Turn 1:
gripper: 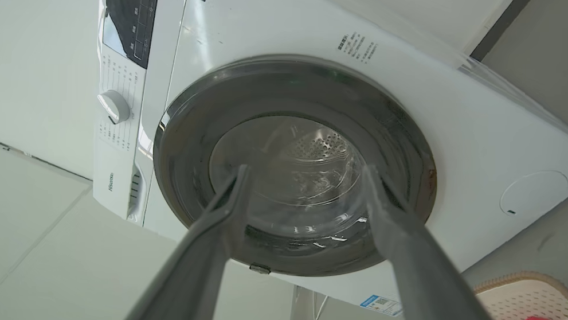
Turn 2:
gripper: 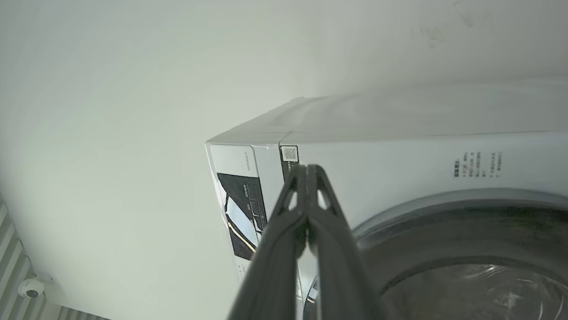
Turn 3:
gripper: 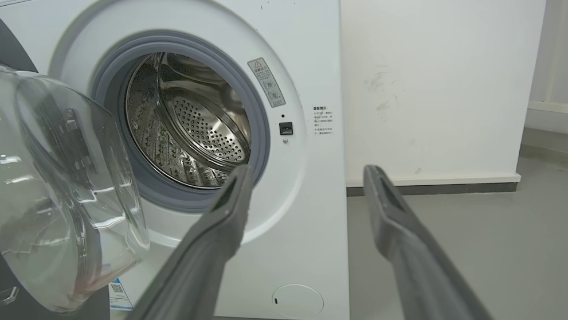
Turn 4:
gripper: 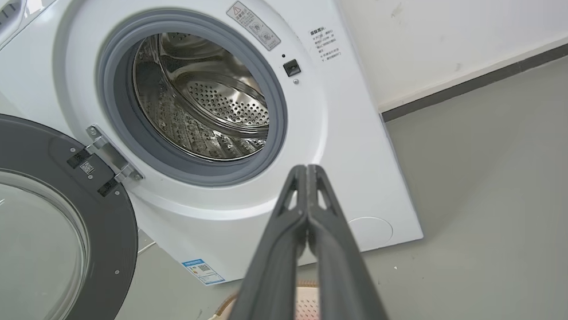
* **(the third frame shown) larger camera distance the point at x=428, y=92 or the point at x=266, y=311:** the point at x=428, y=92
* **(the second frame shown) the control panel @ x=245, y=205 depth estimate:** 0.45 m
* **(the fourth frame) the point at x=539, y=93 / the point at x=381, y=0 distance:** 0.58 m
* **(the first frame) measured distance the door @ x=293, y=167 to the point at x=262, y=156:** 0.07 m
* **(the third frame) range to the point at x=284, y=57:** 0.43 m
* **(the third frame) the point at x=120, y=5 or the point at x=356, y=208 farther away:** the point at x=356, y=208
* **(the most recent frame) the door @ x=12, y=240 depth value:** 0.47 m
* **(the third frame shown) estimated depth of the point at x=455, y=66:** 0.93 m
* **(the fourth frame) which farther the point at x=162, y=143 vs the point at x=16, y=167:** the point at x=162, y=143
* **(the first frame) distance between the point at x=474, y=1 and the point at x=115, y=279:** 1.71 m
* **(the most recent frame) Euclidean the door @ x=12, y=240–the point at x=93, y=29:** 0.37 m
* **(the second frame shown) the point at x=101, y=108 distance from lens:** 1.35 m
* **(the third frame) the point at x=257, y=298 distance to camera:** 0.66 m
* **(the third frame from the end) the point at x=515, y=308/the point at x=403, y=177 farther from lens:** the point at x=515, y=308
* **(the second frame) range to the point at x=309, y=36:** 0.91 m
